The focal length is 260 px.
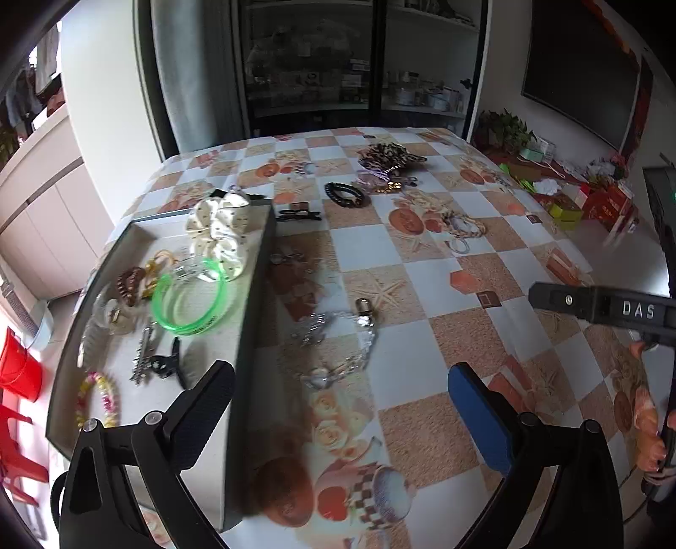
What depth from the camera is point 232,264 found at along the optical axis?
0.227 metres

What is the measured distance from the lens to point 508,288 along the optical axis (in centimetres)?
23.9

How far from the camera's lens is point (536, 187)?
108.8 cm

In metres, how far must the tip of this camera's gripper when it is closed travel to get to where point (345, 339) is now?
0.076

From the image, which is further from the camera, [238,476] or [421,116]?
[421,116]

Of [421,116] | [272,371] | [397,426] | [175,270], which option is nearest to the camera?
[397,426]

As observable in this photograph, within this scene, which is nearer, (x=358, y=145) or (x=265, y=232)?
(x=265, y=232)

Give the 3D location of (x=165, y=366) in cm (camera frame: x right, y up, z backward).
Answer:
(-13.4, -6.0, -16.0)

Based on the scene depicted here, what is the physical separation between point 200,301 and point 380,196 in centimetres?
25.9

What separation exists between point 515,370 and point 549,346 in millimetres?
58

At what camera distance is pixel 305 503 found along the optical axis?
12.7 centimetres

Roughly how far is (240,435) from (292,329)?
96mm

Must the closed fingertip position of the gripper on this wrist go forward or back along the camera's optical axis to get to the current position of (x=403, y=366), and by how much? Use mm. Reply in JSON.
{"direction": "forward", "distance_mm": 60}

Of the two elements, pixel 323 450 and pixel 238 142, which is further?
pixel 238 142

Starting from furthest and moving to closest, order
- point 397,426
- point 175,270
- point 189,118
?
1. point 189,118
2. point 175,270
3. point 397,426

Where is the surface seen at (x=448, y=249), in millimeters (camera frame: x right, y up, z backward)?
(120, 44, -273)

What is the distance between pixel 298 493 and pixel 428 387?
4.82 inches

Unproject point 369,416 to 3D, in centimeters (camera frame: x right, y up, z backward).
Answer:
(2.0, -9.0, -16.8)

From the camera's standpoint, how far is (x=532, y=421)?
6.0 cm

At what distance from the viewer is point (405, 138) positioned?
49.0 cm

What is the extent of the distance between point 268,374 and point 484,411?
155mm

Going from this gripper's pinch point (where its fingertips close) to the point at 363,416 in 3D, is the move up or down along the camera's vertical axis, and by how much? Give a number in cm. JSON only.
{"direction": "down", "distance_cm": 5.5}

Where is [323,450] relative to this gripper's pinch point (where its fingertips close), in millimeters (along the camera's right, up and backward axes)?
(-11, -75, -21)

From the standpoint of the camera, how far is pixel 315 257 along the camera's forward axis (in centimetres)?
26.2

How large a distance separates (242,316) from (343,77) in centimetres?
99.3

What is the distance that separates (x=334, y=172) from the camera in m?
0.378

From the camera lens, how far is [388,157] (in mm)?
359
